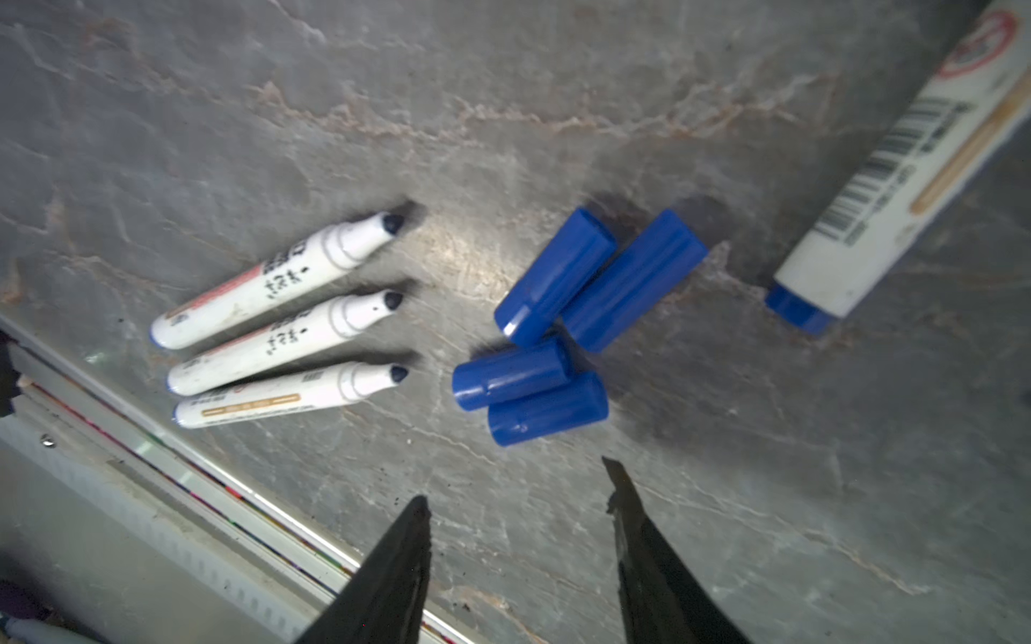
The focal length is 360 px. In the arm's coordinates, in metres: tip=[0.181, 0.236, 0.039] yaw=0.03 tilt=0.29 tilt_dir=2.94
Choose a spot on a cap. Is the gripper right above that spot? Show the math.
Cap: pixel (581, 244)
Where the gripper would land: (542, 438)
Offset right in the picture ≈ 0.010 m
Offset up in the picture ≈ 0.065 m
Picture right, in the arm's axes = (cos(yaw), sin(yaw)) = (cos(0.03), sin(0.03)) = (1.000, 0.030)
Picture up, in the arm's axes = (-sin(yaw), cos(yaw)) = (-0.030, 1.000)
Move = offset right · picture right + offset up · picture up = 0.010 · (1.000, 0.030) + 0.065 · (-0.030, 1.000) = (0.008, 0.065) m
Target = tip + move = (0.181, 0.236) + (0.008, 0.065) = (0.189, 0.301) m
Distance to move = √(0.008² + 0.065²) = 0.065 m
Lined up (within 0.02 m)? 0.065 ≥ 0.02, so no
